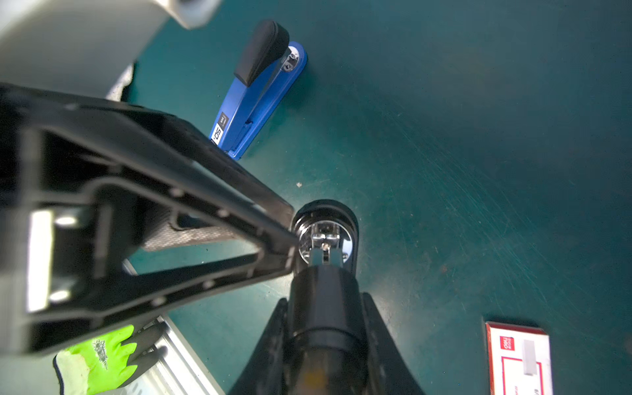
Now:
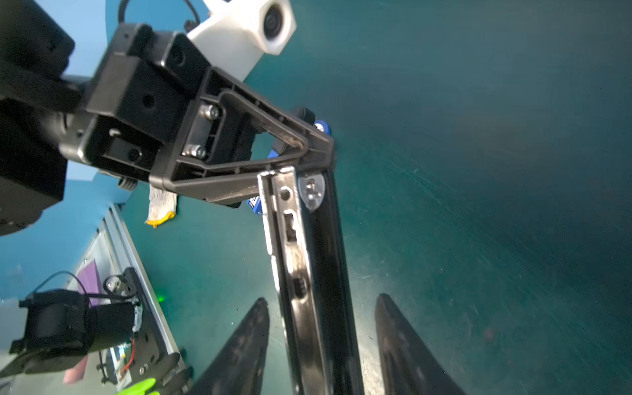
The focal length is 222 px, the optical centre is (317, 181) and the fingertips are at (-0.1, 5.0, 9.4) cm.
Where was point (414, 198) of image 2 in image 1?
[394, 144]
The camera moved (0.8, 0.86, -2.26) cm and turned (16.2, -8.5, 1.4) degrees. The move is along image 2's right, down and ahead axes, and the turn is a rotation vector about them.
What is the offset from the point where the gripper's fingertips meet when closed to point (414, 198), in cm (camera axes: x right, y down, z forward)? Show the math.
In image 1: (394, 144)
Lens distortion: small
Corrected for the turn = (394, 144) rotated by (-16.2, 8.5, -1.4) degrees = (432, 205)
Shift in x = 432 - 414 = 18 px
Pixels from centre = 432 - 317 = 115 px
Depth = (focal length · move right - pixels from centre · move ahead) / shift = (222 · 0.8 - 115 · (-2.26)) / 18 = (177.6 - (-259.9)) / 18 = 437.5 / 18 = 24.3 cm
Right of the camera ≈ 10.6 cm
Down from the camera ≈ 1.7 cm
From the fingertips = (right, down, depth) - fingertips = (10.6, 1.7, 24.3) - (-0.1, 5.0, 9.4) = (10.7, -3.3, 14.9) cm
If I closed now, would that point be between the fingertips? no
